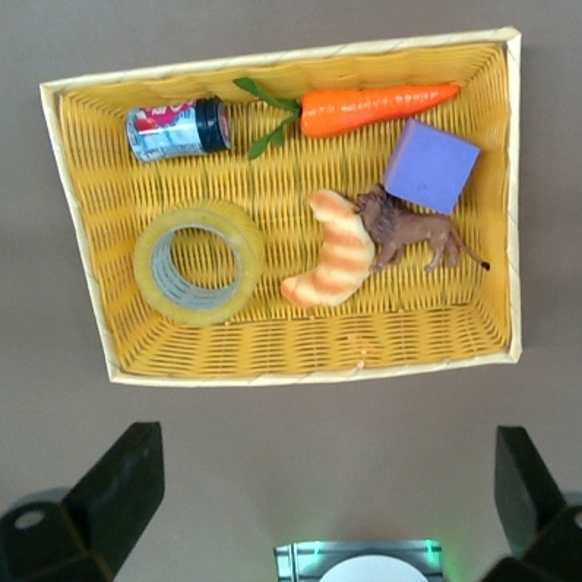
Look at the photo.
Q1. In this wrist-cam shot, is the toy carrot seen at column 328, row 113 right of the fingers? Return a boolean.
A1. false

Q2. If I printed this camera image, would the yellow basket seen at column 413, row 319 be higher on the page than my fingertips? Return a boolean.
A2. true

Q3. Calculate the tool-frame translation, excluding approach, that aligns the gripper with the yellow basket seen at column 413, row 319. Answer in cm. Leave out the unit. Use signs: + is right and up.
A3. (+5.5, -7.0)

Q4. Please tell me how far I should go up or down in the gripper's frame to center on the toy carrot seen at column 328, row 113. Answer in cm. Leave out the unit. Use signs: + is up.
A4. +12.4

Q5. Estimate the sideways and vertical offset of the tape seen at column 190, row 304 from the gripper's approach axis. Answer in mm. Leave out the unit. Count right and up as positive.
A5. (-154, -48)

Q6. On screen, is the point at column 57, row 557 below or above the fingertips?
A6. below

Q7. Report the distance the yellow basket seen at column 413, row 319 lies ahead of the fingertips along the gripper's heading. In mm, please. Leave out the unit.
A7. 388

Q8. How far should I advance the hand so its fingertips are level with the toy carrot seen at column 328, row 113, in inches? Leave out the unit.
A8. 13.3

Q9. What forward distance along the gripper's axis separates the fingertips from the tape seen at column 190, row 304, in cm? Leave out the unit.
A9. 35.9

